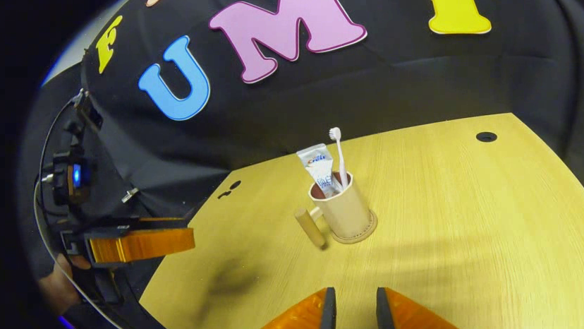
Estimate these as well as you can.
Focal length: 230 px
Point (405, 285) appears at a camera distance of 228 mm.
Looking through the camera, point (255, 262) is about 424 mm away.
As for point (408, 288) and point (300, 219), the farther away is point (300, 219).
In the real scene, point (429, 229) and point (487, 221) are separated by 98 mm, point to point.
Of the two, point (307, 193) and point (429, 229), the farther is point (307, 193).
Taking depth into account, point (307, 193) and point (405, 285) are 361 mm apart.
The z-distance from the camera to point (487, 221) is 231 mm.
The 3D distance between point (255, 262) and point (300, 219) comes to 188 mm.
